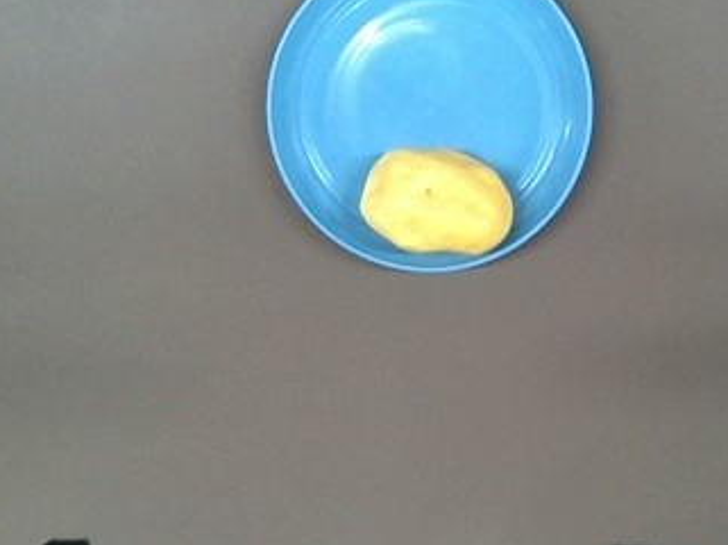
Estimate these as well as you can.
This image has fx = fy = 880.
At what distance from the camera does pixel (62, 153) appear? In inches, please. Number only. 23.5
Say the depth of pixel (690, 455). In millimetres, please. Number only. 587
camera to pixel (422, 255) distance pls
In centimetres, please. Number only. 56.5
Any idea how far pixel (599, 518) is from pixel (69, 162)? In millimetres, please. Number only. 437
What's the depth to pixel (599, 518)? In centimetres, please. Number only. 60.7
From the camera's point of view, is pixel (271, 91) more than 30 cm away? Yes
